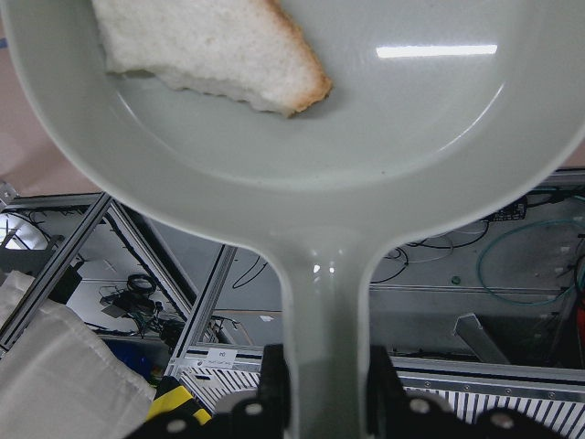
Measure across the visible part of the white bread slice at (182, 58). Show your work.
Actual size ≈ 9.3 cm
Opposite edges: (106, 58), (316, 58)
Size in pixels = 316 - 106 = 210 px
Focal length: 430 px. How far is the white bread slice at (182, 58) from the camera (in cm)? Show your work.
Distance from the camera = focal length · actual size / size in pixels = 430 · 9.3 / 210 = 19.0 cm
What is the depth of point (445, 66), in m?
0.193
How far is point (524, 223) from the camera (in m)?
1.384
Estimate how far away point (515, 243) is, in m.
1.452
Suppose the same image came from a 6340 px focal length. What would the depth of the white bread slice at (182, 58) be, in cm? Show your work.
Distance from the camera = focal length · actual size / size in pixels = 6340 · 9.3 / 210 = 280.8 cm
